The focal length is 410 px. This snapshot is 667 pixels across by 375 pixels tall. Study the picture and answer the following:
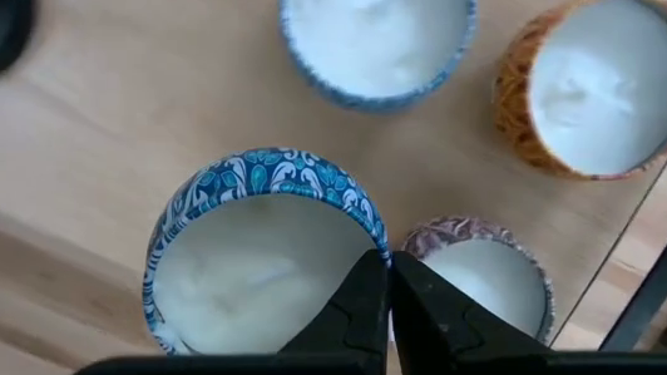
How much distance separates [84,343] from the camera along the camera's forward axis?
336mm

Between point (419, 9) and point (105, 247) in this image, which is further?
point (105, 247)

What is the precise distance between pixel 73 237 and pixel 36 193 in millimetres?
22

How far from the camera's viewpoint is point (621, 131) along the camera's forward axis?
5.14 inches

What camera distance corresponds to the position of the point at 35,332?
0.34 meters

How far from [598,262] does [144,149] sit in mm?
193

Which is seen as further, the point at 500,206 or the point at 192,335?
the point at 500,206

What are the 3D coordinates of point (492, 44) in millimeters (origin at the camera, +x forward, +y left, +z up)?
(153, -61, 55)

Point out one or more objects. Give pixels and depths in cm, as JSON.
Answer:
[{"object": "blue patterned candle cup", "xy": [261, 265], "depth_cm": 10.3}]

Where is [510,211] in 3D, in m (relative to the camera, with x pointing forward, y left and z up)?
(0.163, -0.073, -0.010)

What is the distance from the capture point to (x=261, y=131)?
0.527 feet

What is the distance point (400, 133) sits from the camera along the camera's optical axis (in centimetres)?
15.9

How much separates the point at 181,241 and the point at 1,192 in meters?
0.12

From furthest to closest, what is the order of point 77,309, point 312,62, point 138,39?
point 77,309
point 138,39
point 312,62

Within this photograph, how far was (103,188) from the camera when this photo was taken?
166 millimetres

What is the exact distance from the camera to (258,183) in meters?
0.09

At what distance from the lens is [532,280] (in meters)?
0.13

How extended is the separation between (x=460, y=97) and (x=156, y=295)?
125 millimetres
